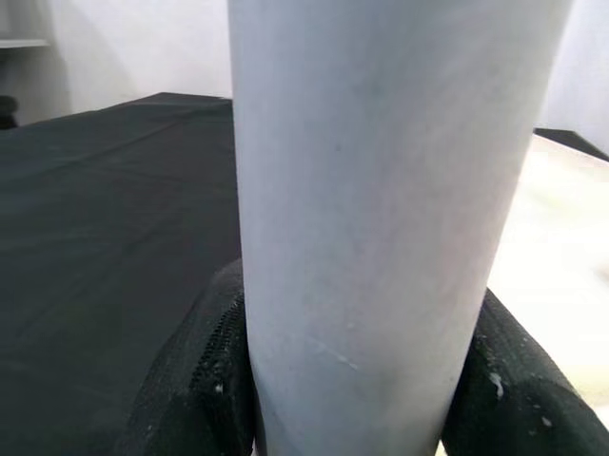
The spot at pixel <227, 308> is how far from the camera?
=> 6.9 cm.
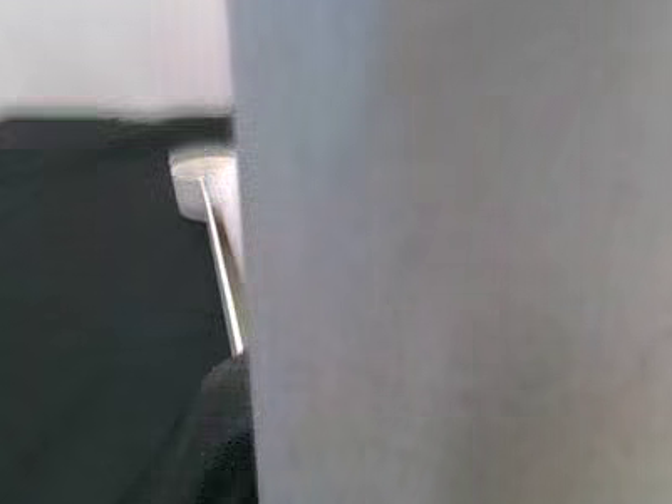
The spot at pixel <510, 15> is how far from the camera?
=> 4.5 cm.
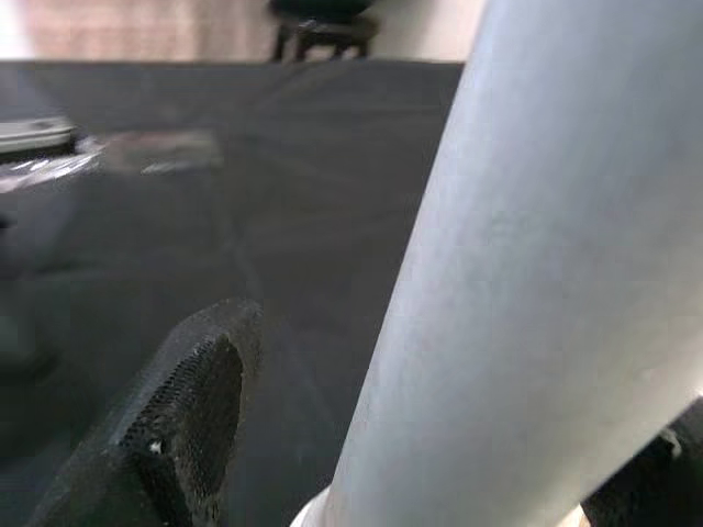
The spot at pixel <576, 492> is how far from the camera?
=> 6.6 cm.
